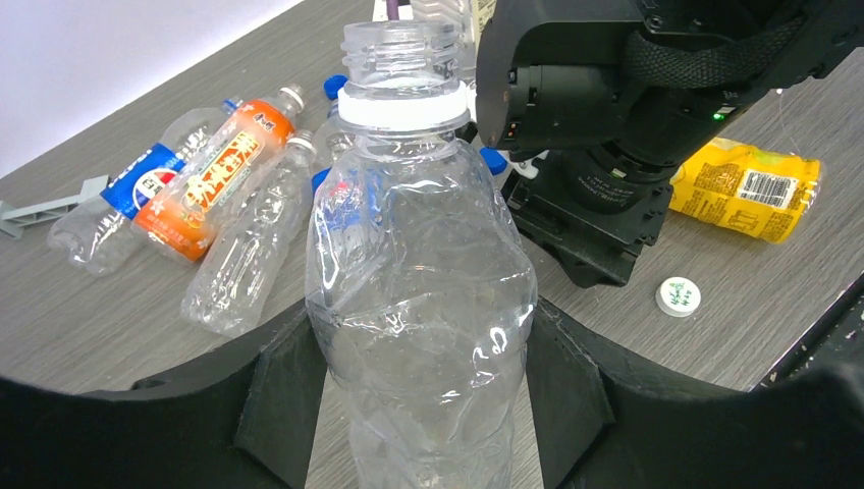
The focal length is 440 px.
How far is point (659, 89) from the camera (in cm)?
17.9
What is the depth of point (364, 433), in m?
0.124
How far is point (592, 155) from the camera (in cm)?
23.2
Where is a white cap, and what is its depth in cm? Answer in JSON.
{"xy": [679, 297], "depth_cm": 33.9}
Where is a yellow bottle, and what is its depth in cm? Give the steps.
Pixel: (745, 187)
Edge pixels: (734, 229), (753, 147)
Span in the image = √((753 - 734)² + (229 - 147)²) = 84 px
Physical span ≈ 6.4 cm
Distance = focal length · physical span / span in the image = 440 · 6.4 / 84 = 33.5 cm
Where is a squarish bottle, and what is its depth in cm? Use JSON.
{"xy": [421, 280], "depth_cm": 10.3}
